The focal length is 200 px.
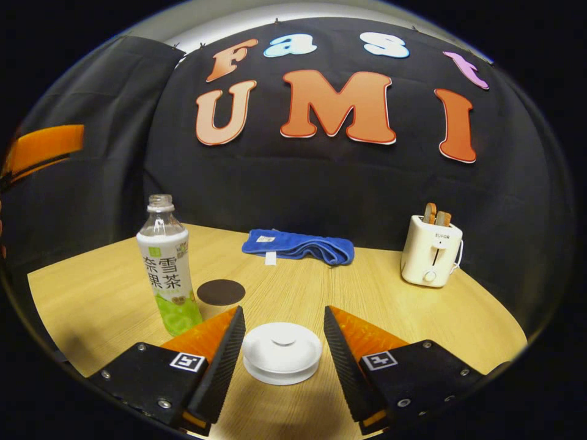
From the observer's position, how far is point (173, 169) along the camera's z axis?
696 mm

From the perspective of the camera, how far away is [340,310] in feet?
0.43

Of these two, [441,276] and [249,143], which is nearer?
[441,276]

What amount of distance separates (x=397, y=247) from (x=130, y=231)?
111.6cm

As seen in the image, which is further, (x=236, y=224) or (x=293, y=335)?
(x=236, y=224)

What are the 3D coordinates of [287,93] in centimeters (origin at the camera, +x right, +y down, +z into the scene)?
(-1.3, -47.0, 50.8)

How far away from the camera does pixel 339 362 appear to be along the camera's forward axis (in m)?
0.08

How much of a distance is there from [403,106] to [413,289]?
546 millimetres

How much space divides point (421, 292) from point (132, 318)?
0.53 meters

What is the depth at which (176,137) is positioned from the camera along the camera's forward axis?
662 mm

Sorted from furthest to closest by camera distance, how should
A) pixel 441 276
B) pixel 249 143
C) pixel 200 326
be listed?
pixel 249 143 → pixel 441 276 → pixel 200 326

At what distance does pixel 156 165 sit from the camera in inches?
28.38

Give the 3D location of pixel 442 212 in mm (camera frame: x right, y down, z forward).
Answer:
(361, -24, 369)

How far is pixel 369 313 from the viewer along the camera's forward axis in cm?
26.7

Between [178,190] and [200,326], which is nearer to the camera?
[200,326]

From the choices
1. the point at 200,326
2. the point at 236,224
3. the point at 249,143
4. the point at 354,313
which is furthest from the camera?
the point at 236,224

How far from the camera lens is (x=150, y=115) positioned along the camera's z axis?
0.66 m

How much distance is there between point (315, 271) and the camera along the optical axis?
16.75 inches

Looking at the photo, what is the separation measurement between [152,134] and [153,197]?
930 mm

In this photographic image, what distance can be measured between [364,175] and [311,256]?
29.7 centimetres

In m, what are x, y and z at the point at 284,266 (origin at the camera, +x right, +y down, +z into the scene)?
(-0.020, 0.124, 0.444)

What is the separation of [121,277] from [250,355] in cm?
37.4

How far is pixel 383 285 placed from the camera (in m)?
0.36
